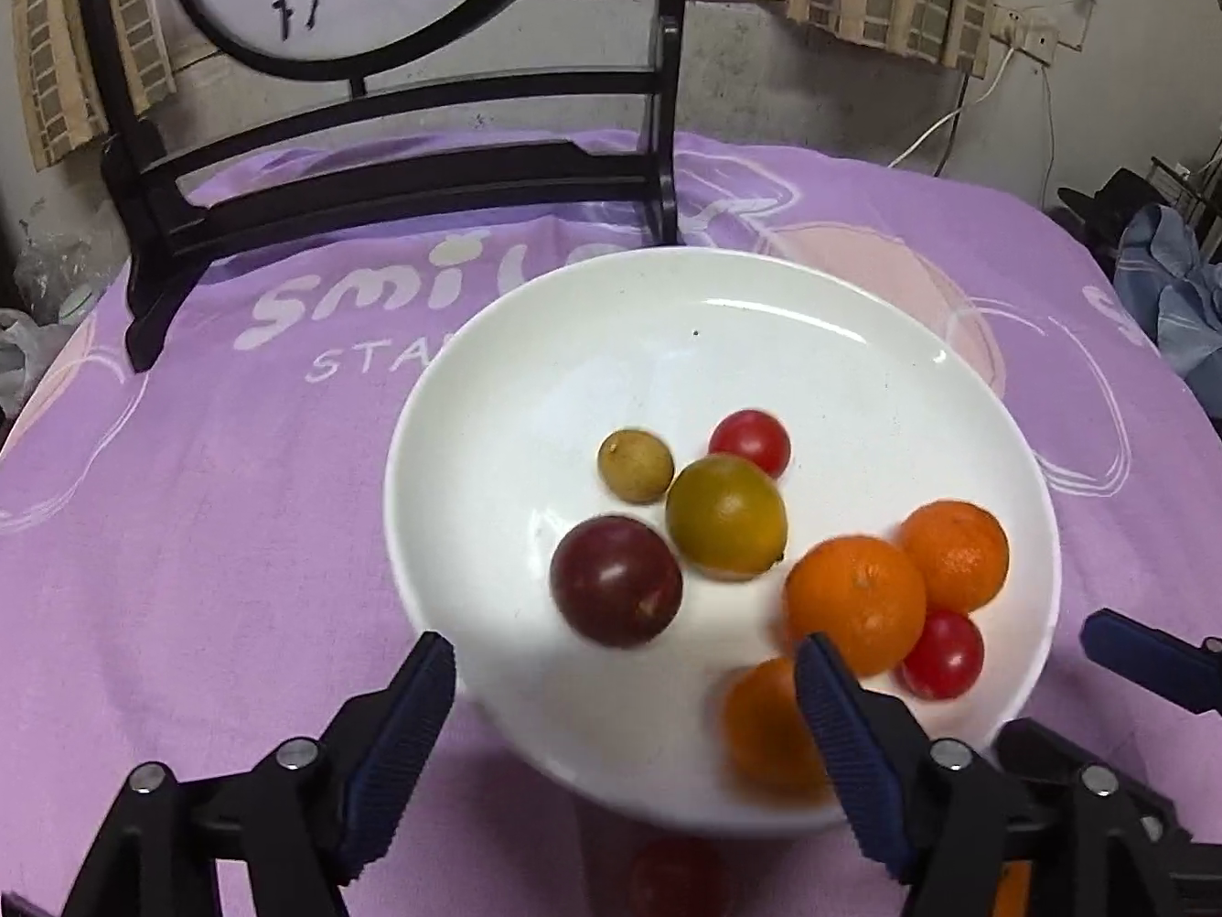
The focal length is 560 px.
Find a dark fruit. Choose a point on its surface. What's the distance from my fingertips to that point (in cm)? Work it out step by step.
Where the fingertips would meet: pixel (621, 646), depth: about 13.1 cm
Dark fruit: pixel (613, 576), depth: about 14.9 cm
Ahead = object depth - fingertip depth = 14.9 - 13.1 = 1.8 cm
Right of the fingertips: about -0.2 cm
Down from the fingertips: about -1.4 cm
Straight-line distance = sqrt(ahead^2 + right^2 + down^2) = sqrt(1.8^2 + (-0.2)^2 + (-1.4)^2) = 2.3 cm
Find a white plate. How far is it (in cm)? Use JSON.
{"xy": [664, 340], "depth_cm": 25.5}
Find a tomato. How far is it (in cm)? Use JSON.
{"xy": [943, 666], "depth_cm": 14.8}
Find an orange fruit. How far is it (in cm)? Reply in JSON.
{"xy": [857, 592], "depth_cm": 14.8}
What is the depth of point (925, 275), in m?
0.29
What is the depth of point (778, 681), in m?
0.14
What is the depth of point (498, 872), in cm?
13.7
